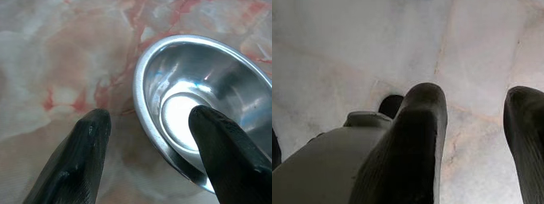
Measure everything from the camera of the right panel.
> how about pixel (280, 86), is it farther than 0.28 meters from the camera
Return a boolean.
True
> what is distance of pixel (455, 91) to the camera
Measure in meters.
0.643 meters
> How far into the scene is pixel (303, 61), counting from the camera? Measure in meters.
0.666 meters
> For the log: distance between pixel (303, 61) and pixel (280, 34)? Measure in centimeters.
7.2 centimeters
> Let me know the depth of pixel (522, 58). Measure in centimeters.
63.1 centimeters
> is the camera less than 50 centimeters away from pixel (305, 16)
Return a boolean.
False
